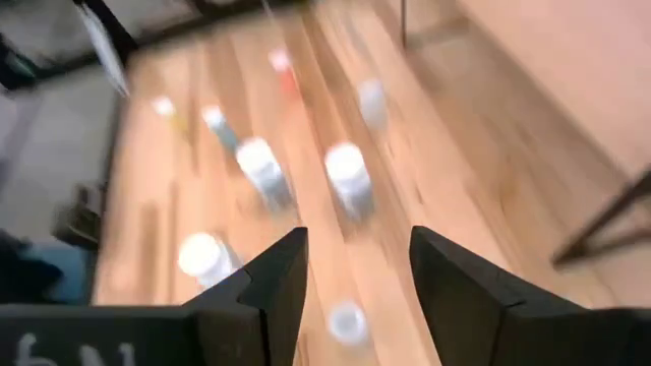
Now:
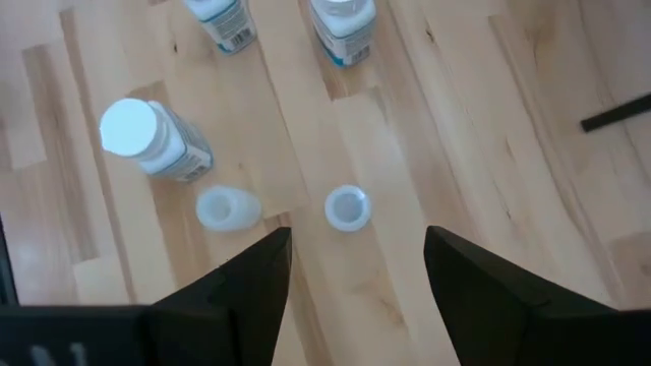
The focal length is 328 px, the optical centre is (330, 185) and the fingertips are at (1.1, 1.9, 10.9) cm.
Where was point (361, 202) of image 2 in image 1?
[359, 319]
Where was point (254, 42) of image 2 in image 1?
[293, 203]
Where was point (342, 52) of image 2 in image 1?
[354, 211]
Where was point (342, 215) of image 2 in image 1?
[343, 330]
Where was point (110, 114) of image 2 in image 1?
[187, 248]
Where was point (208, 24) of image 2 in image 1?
[261, 191]
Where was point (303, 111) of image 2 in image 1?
[323, 251]
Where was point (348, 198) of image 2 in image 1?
[348, 316]
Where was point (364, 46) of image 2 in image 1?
[370, 207]
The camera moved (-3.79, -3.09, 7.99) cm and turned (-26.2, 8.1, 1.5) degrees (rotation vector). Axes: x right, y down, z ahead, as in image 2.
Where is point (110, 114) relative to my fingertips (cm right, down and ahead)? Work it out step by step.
In image 1: (187, 248)
Lens distortion: small, but the point shifts too little to triangulate reliably
Depth ≈ 21.8 cm
Right of the camera ≈ -14.8 cm
Down from the camera ≈ -4.8 cm
Offset = (right, down, depth) - fingertips = (-14.8, -4.8, 21.8) - (1.1, 1.9, 10.9) = (-15.9, -6.7, 10.9) cm
Between the fingers? no
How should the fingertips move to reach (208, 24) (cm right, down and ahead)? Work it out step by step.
In image 1: (261, 191)
Lens distortion: small, but the point shifts too little to triangulate reliably
Depth ≈ 25.3 cm
Right of the camera ≈ -9.5 cm
Down from the camera ≈ -12.6 cm
Offset = (right, down, depth) - fingertips = (-9.5, -12.6, 25.3) - (1.1, 1.9, 10.9) = (-10.6, -14.5, 14.4) cm
Between the fingers? no
